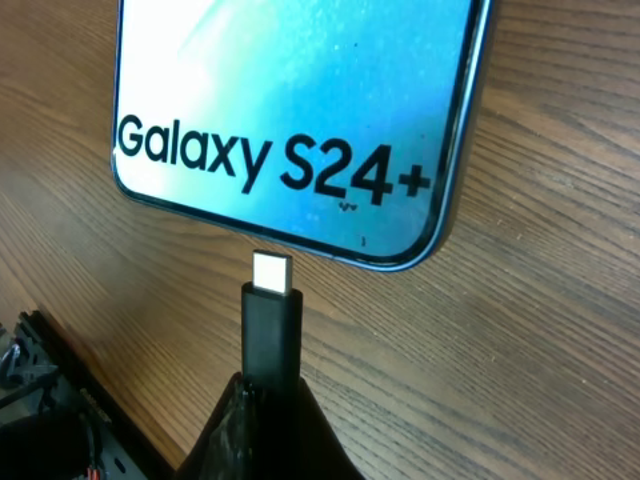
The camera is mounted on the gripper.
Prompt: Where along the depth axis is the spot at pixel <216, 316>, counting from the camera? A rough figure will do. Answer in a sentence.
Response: The spot at pixel <216, 316> has a depth from the camera of 13 inches.

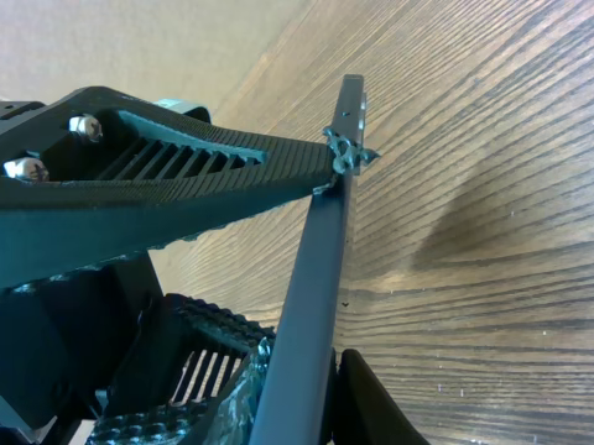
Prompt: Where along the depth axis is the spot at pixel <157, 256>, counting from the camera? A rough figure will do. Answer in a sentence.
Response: The spot at pixel <157, 256> has a depth from the camera of 31 inches.

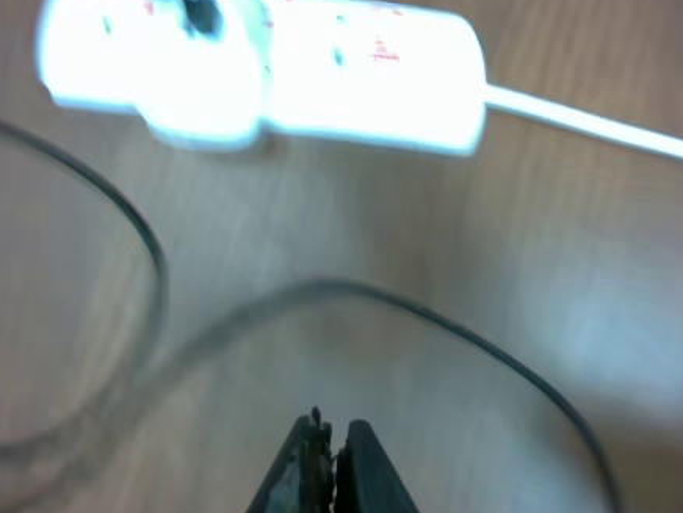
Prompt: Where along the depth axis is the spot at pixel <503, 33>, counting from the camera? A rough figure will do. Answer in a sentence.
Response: The spot at pixel <503, 33> has a depth from the camera of 11 inches.

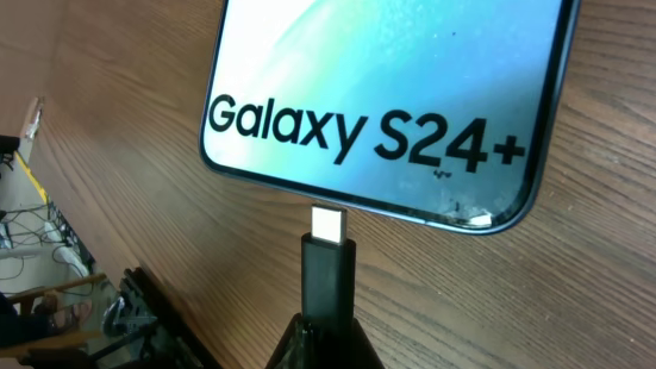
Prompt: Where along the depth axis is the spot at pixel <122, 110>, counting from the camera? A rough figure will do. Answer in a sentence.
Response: The spot at pixel <122, 110> has a depth from the camera of 21 inches.

